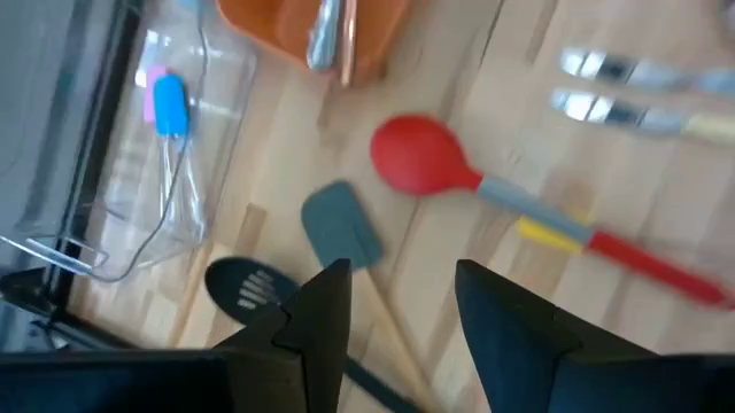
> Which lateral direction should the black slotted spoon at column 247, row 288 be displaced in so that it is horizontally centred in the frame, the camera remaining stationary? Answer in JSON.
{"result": "right"}
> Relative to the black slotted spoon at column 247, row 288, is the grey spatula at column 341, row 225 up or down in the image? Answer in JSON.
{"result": "up"}
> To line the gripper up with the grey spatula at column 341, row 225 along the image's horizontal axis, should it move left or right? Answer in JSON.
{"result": "left"}
